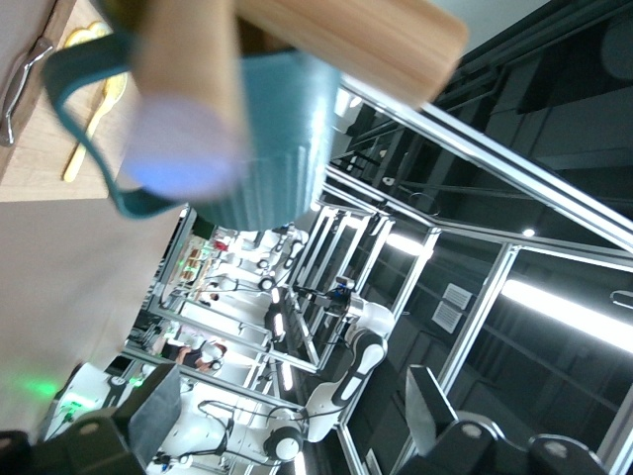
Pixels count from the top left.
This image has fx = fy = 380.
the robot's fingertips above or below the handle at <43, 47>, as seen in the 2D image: Below.
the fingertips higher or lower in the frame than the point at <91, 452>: Higher.
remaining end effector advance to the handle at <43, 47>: 24 cm.
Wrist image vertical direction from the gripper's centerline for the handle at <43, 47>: Up.
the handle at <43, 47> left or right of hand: Left.
